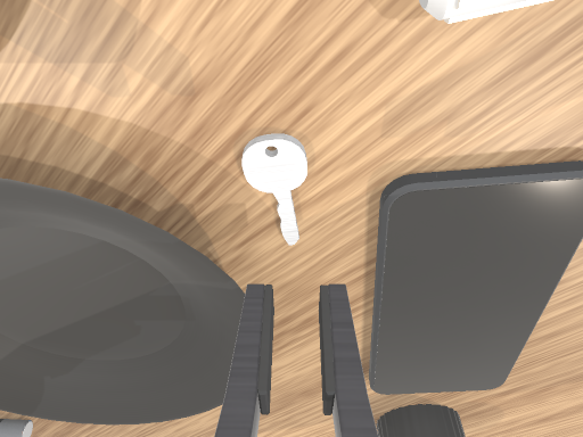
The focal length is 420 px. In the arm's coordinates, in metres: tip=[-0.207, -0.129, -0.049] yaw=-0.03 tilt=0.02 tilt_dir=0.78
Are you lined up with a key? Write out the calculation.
Key: pixel (277, 174)
Where the gripper would land: (294, 181)
Error right in the picture ≈ -0.006 m
Error up in the picture ≈ 0.003 m
Picture right, in the arm's axes = (cos(yaw), sin(yaw)) = (cos(-0.03), sin(-0.03)) = (1.000, -0.030)
Picture up, in the arm's axes = (-sin(yaw), cos(yaw)) = (0.030, 1.000)
Move = error right × picture right + error up × picture up = -0.006 × (1.000, -0.030) + 0.003 × (0.030, 1.000) = (-0.006, 0.003) m
Target = tip + move = (-0.207, -0.129) + (-0.006, 0.003) = (-0.213, -0.126) m
Length of the move = √((-0.006)² + 0.003²) = 0.007 m
Lined up (within 0.02 m)? 0.007 < 0.02, so yes
